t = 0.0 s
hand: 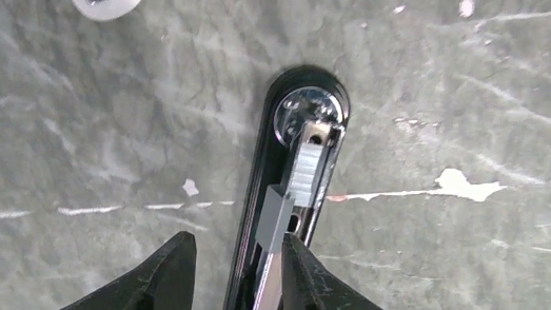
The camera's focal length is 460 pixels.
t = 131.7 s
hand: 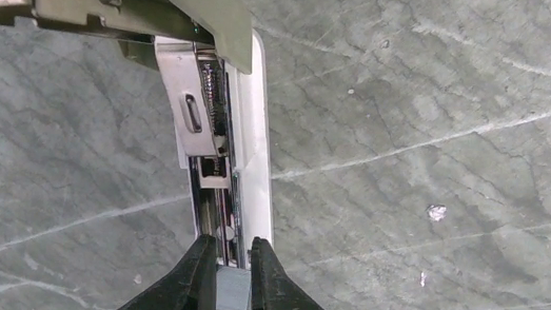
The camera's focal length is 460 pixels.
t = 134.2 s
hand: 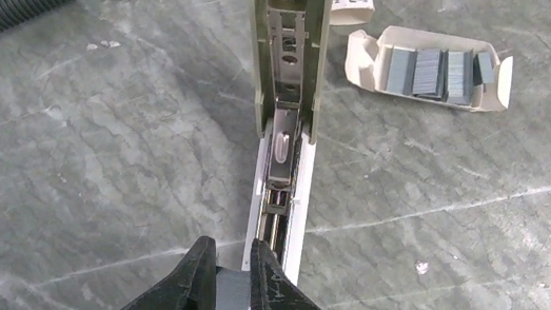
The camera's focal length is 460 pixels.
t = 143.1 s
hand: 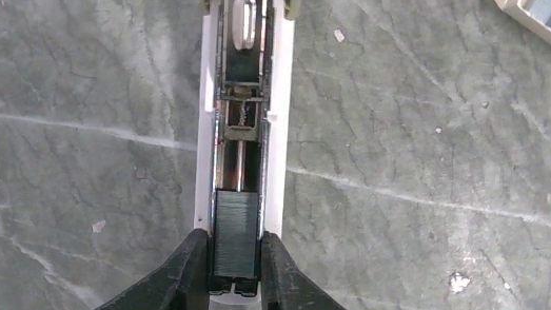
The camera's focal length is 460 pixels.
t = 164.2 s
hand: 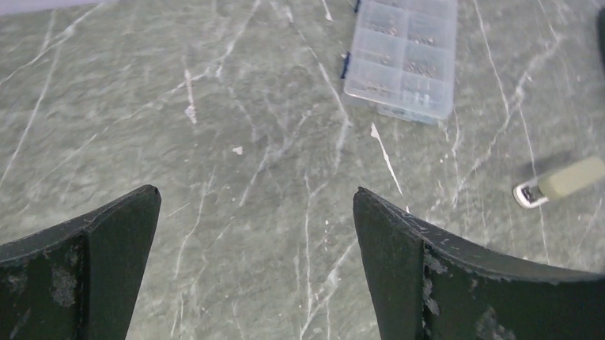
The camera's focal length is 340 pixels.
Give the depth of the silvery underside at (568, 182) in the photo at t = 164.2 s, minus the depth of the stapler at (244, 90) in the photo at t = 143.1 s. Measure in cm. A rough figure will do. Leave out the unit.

25

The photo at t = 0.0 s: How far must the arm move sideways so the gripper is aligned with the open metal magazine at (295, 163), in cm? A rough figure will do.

right by 2

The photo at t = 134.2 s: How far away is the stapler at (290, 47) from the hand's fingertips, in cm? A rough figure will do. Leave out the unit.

8

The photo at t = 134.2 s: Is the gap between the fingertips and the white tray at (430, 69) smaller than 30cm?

Yes

